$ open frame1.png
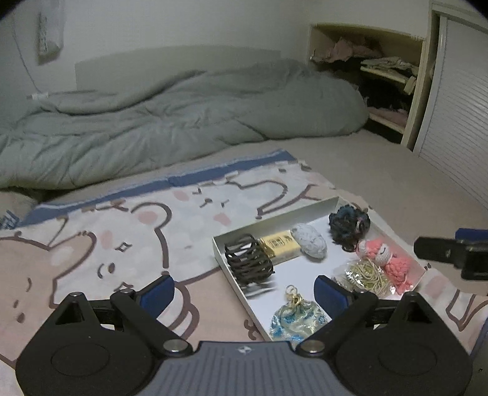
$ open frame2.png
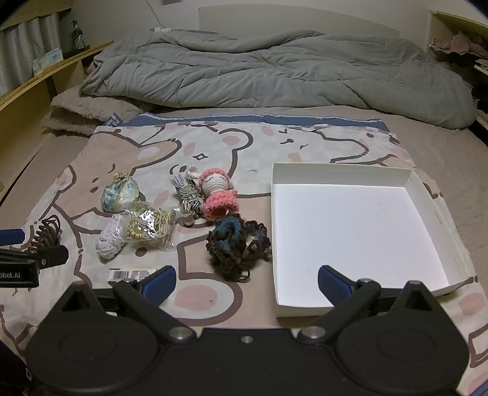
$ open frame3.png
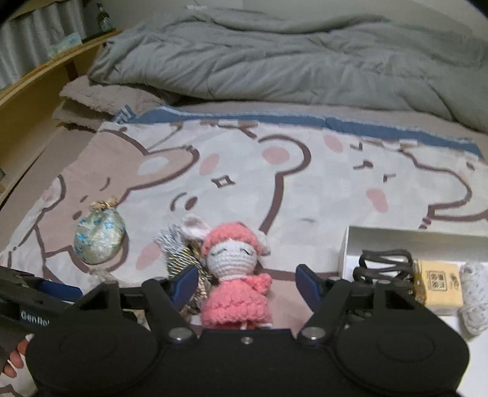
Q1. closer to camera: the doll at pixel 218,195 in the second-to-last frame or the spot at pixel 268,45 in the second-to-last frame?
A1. I'd say the doll at pixel 218,195 in the second-to-last frame.

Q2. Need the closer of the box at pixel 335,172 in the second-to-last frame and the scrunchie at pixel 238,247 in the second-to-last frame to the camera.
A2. That's the scrunchie.

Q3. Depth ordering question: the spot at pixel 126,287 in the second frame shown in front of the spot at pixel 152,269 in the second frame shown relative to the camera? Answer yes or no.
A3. yes

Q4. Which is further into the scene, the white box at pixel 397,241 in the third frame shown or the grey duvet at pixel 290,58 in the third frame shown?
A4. Looks like the grey duvet.

